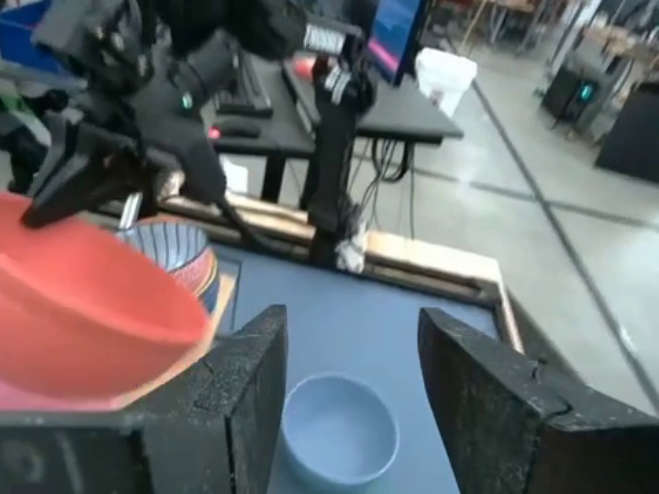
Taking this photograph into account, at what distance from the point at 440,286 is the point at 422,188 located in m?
2.121

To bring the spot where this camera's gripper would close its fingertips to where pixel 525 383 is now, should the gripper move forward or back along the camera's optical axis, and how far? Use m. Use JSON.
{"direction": "back", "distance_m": 0.040}

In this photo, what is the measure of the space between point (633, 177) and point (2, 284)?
474.3 centimetres

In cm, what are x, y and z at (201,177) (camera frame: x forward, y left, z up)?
(29.7, 8.7, 4.7)

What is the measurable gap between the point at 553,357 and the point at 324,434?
84.3 cm

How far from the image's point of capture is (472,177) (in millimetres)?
3267

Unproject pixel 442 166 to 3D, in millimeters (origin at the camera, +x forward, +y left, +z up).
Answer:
(3302, -827, 590)

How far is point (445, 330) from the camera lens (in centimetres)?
9.6

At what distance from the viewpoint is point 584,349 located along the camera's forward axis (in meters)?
2.101

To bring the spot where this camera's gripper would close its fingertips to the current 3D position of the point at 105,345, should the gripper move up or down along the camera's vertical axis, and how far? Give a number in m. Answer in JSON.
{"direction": "down", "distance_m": 0.025}

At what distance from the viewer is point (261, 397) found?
0.081 meters

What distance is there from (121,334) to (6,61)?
2.529 m

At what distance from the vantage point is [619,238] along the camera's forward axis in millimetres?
3043

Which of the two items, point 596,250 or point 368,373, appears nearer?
point 368,373

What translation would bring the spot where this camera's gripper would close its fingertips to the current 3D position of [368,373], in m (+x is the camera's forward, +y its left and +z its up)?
(0.623, -0.057, -0.189)

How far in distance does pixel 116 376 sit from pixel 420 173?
10.108 ft

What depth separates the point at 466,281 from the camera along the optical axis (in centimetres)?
96.3

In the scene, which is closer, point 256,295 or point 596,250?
point 256,295

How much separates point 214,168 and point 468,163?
3394 mm

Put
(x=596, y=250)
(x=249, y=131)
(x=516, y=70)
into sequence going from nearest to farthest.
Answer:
(x=249, y=131) < (x=596, y=250) < (x=516, y=70)

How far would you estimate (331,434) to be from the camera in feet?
2.041

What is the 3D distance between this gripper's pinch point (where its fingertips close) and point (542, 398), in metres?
0.051

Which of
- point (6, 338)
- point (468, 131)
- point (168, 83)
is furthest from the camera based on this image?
point (468, 131)

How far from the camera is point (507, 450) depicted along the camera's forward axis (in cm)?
7.3

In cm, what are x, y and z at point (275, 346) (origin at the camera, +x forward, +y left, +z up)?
(9.0, 1.1, -2.0)

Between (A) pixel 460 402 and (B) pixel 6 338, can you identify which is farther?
(B) pixel 6 338

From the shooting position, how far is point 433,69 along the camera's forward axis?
3.357 m
